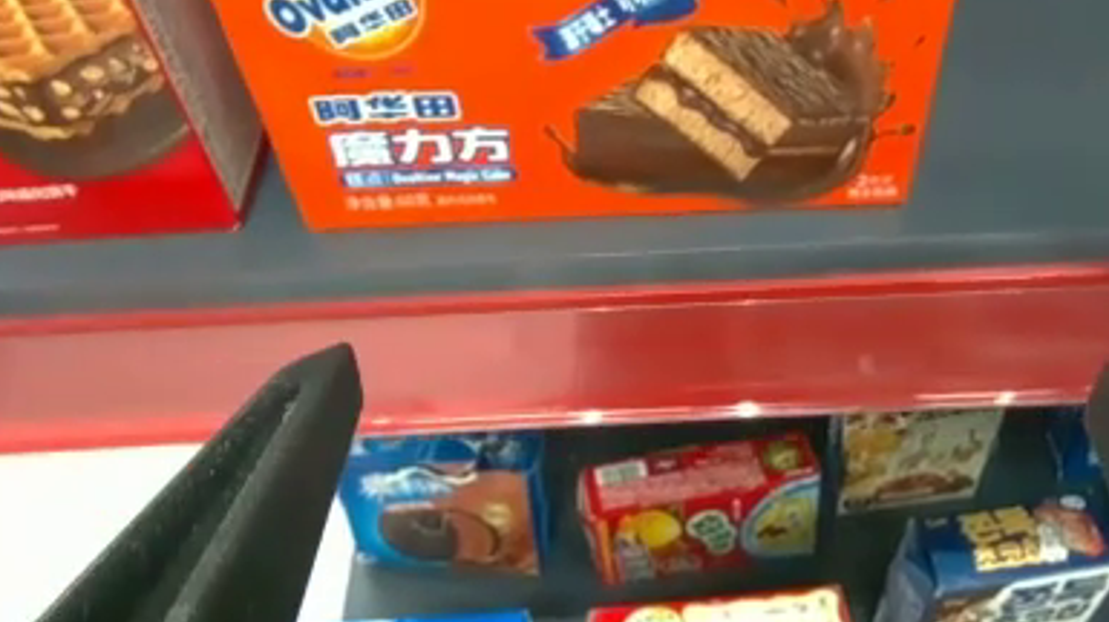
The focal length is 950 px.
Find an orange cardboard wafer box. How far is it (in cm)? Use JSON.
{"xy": [589, 56], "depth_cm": 22.9}
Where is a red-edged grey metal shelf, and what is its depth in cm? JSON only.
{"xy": [678, 344], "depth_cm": 26.8}
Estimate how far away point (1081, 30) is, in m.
0.328
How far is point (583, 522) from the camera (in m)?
0.633
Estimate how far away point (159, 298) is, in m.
0.274
